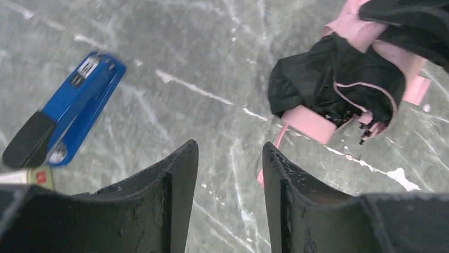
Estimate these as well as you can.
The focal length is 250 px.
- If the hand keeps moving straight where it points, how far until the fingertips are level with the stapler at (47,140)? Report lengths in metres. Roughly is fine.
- 0.06m
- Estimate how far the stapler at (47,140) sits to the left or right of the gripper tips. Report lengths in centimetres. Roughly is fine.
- 20cm left
